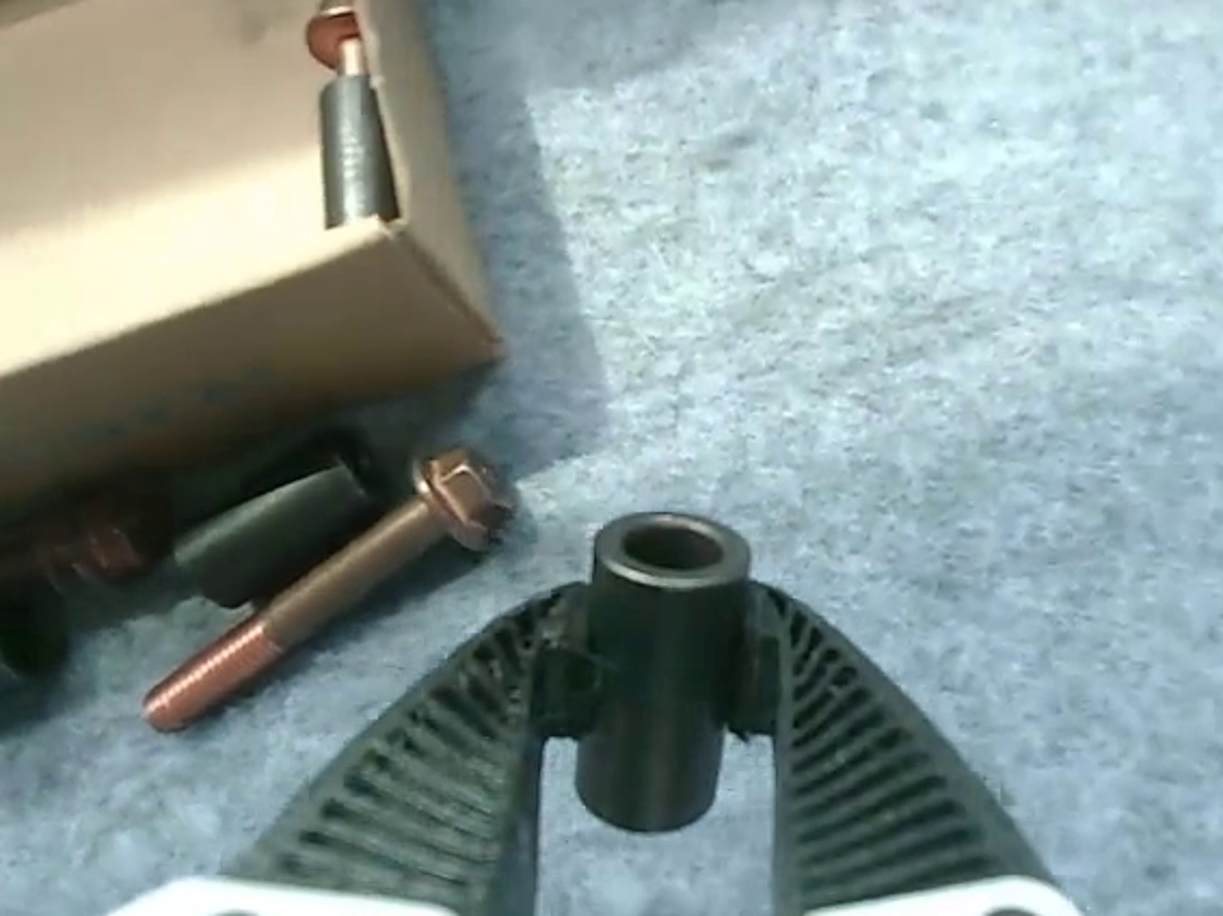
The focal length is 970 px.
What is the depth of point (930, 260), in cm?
18.6
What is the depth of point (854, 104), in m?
0.20
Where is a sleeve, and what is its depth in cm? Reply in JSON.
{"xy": [657, 664], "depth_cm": 10.7}
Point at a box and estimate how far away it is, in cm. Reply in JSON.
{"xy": [214, 318], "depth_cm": 14.8}
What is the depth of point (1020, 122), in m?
0.19
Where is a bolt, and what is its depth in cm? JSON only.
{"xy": [325, 599], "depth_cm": 17.4}
